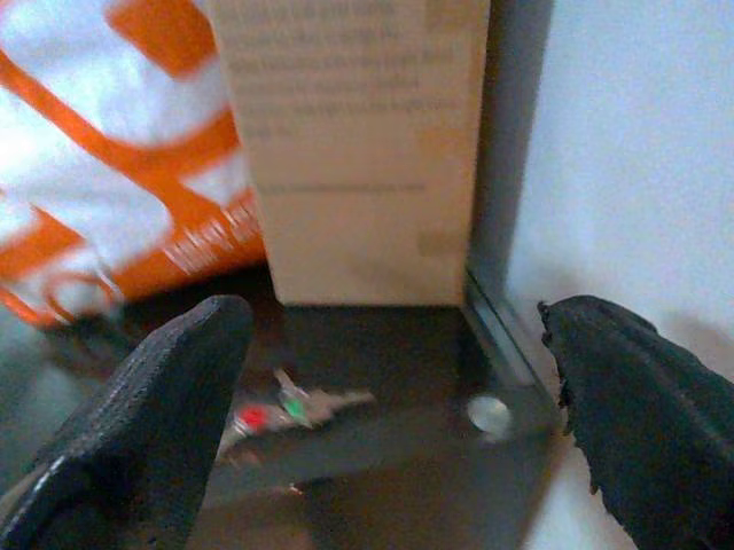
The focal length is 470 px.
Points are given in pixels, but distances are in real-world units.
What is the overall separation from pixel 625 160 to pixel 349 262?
0.711ft

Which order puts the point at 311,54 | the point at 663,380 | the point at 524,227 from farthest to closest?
the point at 524,227
the point at 311,54
the point at 663,380

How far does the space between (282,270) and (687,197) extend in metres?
0.297

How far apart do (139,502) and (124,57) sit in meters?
0.337

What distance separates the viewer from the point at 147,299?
0.458 meters

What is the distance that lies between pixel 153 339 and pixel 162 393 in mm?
12

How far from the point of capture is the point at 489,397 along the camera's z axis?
1.147 feet

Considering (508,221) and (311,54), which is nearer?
(311,54)

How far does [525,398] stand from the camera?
0.347 m

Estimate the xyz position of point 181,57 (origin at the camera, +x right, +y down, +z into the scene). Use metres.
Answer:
(-0.131, -0.149, 0.328)

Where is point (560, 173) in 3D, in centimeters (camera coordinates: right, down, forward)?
(13.6, -6.7, 32.8)

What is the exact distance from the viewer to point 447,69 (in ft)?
0.936

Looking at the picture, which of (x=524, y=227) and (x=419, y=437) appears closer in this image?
(x=419, y=437)

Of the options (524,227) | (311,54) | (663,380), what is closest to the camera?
(663,380)

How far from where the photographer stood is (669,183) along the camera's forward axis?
0.778 ft

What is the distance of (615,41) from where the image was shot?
9.96 inches

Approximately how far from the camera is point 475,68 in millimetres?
284

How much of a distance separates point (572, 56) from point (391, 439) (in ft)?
0.912

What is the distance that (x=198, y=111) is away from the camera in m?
0.351

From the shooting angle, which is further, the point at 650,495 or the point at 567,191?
the point at 567,191

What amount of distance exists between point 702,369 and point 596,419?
2.1cm

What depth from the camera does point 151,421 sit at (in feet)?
0.203

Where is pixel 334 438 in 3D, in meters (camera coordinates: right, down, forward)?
(-0.023, 0.120, 0.328)
